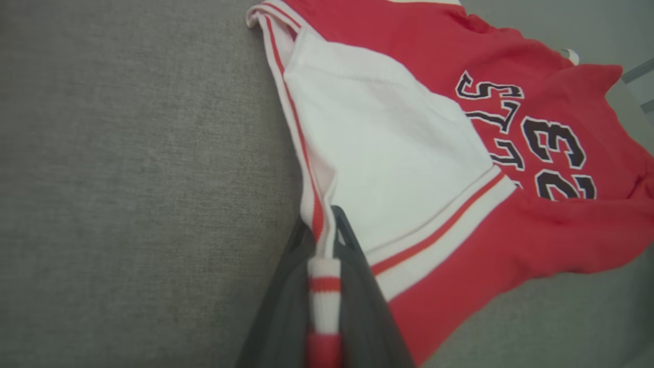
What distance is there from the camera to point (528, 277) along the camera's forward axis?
149 millimetres

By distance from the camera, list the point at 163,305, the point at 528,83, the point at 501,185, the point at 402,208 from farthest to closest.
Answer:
the point at 528,83, the point at 501,185, the point at 402,208, the point at 163,305

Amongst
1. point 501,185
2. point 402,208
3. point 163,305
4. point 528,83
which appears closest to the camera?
point 163,305

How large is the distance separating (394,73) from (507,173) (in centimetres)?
10.7

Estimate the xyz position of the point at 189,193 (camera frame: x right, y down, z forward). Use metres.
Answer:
(-0.060, 0.007, 0.111)

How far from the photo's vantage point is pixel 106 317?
3.54 inches

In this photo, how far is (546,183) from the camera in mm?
184

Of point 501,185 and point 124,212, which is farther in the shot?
point 501,185

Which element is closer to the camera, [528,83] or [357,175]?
[357,175]

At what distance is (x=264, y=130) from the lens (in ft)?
0.428

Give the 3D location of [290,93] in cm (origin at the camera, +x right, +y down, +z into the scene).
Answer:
(-1.7, -4.0, 11.9)

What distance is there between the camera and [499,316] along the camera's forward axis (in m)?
0.152

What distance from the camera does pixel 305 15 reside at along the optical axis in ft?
0.488

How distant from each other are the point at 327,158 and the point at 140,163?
0.266 ft

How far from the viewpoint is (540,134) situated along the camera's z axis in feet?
0.660

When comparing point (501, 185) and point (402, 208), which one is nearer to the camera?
point (402, 208)

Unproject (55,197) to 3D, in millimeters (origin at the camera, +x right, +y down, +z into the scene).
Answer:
(-106, 8, 95)

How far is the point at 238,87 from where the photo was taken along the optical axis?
13.3 cm

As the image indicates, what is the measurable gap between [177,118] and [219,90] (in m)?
0.025

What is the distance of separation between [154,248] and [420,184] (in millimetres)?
124

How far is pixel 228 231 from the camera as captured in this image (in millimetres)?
112

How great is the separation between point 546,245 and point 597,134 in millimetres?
164

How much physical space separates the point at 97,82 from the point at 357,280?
141mm
